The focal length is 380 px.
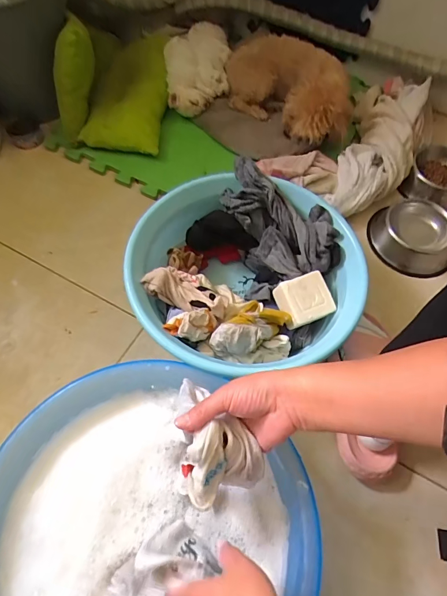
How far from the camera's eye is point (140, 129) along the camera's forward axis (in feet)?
2.62

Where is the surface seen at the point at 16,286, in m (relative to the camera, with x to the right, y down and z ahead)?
(-0.357, -0.019, 0.660)

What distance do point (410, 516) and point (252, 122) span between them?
2.628ft

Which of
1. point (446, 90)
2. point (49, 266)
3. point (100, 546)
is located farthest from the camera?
point (446, 90)

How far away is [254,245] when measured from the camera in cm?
66.8

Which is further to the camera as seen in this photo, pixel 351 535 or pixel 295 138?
pixel 295 138

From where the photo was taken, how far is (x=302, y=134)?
794mm

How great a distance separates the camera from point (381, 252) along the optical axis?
757 millimetres

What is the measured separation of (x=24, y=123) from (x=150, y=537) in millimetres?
869

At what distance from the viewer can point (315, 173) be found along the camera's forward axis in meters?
0.78

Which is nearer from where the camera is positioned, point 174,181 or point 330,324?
point 330,324

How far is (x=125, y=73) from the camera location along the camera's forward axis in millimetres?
841

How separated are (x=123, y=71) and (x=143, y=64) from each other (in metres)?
0.05

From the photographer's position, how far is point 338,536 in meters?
0.53

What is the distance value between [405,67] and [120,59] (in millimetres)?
687

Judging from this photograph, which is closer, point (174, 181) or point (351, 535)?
point (351, 535)

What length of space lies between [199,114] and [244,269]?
0.40 m

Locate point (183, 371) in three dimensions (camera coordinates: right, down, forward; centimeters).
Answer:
(-5.1, 9.3, 48.9)

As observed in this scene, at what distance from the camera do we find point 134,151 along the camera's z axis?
803 mm

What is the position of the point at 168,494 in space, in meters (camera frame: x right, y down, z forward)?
(-0.066, 0.234, 0.456)

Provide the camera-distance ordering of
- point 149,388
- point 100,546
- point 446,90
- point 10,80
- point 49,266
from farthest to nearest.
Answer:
point 446,90, point 10,80, point 49,266, point 149,388, point 100,546

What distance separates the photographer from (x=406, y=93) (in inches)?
35.49

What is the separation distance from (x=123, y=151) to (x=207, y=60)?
0.28 metres
